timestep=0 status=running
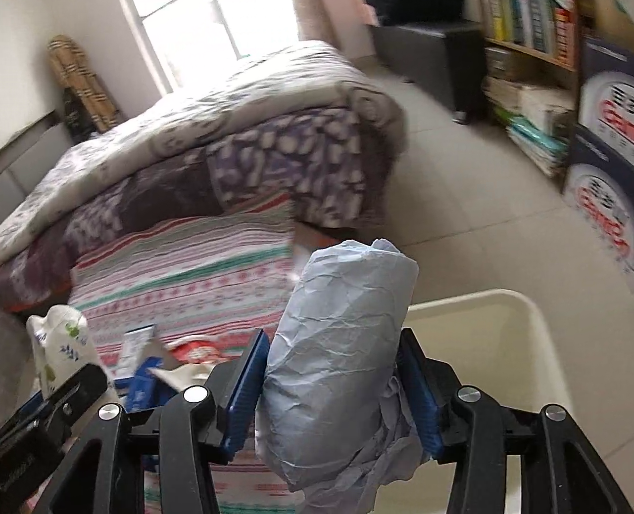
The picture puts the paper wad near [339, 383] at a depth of 8.7 centimetres.
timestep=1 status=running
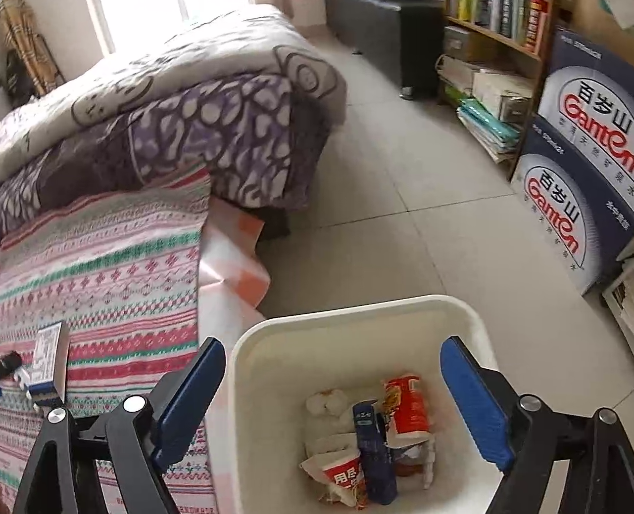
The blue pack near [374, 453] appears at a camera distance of 34.5 centimetres.
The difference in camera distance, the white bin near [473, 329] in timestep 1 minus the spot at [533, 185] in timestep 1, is -35.3 centimetres.
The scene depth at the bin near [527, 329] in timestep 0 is 25.2 centimetres.
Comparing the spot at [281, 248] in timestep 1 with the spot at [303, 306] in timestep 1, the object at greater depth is the spot at [281, 248] in timestep 1.
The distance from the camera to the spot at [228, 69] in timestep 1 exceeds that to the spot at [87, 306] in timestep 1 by 13.0 centimetres.
